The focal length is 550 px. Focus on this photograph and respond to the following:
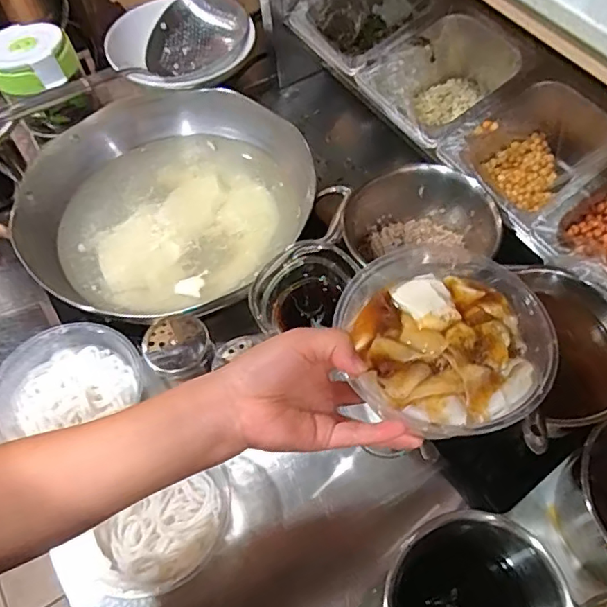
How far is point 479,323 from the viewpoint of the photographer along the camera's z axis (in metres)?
0.386

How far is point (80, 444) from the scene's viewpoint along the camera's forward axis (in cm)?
34.2

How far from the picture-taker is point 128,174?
797 millimetres

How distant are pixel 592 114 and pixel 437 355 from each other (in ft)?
1.495

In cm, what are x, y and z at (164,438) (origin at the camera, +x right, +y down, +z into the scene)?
(-8.1, 8.0, 33.1)

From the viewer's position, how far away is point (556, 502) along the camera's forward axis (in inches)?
20.42

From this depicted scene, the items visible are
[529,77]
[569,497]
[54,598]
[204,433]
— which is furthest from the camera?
[54,598]

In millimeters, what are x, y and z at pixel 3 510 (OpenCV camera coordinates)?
(-171, 118, 327)

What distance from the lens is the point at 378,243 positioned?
681mm

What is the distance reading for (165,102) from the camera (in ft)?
2.629

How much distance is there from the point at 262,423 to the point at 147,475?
0.074 m

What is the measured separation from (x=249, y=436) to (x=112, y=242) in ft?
1.609

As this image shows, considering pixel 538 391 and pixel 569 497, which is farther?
pixel 569 497

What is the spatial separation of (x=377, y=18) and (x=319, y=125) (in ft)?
0.595

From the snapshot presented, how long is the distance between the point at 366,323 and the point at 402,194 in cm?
28.1

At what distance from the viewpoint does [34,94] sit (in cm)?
74.0

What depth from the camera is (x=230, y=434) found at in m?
0.329

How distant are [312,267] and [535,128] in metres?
0.360

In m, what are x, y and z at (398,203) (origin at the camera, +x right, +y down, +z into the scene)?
(0.112, -0.117, 0.643)

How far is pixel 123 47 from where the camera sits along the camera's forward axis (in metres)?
0.891

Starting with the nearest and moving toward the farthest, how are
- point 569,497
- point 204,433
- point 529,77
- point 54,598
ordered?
point 204,433 → point 569,497 → point 529,77 → point 54,598

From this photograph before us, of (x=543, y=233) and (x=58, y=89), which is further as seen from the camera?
(x=58, y=89)
